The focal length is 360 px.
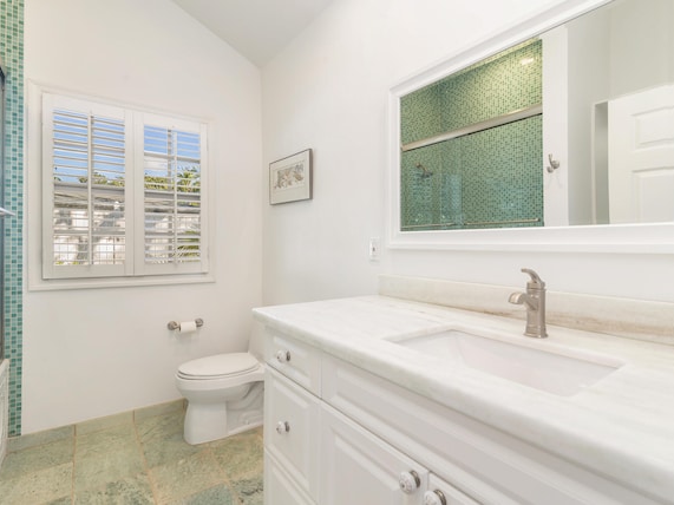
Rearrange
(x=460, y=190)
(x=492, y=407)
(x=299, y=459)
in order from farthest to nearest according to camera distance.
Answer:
(x=460, y=190) > (x=299, y=459) > (x=492, y=407)

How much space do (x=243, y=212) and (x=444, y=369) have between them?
2.25 m

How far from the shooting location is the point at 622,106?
958mm

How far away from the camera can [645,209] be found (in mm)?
925

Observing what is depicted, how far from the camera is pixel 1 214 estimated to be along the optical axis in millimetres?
1794

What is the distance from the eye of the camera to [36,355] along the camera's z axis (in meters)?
1.99

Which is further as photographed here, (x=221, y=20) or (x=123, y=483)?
(x=221, y=20)

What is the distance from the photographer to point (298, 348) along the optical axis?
43.0 inches

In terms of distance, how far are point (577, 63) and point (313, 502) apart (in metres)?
1.47

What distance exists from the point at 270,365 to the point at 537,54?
1.34 meters

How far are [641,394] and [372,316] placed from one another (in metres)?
0.70

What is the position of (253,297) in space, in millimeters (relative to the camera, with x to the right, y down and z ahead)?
(-638, 344, 2709)

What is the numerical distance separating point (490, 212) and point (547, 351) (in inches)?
21.9

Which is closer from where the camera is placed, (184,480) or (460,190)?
(460,190)

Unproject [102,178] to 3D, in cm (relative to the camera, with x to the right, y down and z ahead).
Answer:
(-142, -45, 214)

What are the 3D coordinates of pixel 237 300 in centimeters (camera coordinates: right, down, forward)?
(-73, 35, 264)

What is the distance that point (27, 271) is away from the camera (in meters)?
1.96

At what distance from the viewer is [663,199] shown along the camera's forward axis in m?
0.90

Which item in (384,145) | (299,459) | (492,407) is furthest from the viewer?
(384,145)

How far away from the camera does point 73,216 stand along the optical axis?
6.78 feet

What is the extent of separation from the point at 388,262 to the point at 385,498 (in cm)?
102

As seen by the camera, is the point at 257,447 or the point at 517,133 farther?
the point at 257,447

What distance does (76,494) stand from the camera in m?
1.61
